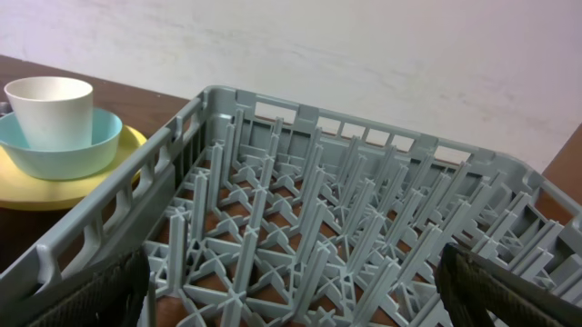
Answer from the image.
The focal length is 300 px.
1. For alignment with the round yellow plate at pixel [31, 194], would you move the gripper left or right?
left
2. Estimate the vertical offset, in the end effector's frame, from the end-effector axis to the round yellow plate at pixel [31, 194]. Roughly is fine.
down by 8 cm
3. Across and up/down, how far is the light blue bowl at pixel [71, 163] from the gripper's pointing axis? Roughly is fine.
left by 23 cm, down by 6 cm
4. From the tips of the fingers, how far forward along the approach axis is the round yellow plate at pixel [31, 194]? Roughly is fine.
18 cm
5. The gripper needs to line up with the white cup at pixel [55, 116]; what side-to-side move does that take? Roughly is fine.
left by 24 cm
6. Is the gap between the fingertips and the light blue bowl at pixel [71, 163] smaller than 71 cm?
yes
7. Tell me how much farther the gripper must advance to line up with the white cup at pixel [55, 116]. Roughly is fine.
22 cm
